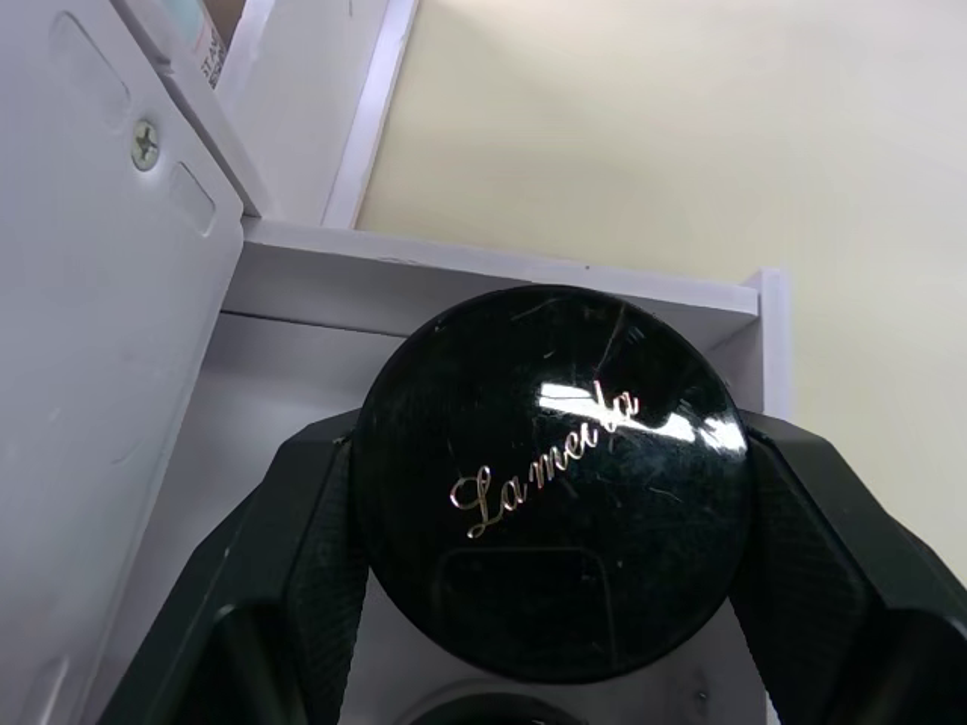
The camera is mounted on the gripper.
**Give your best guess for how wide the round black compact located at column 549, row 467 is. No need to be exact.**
0.05 m.

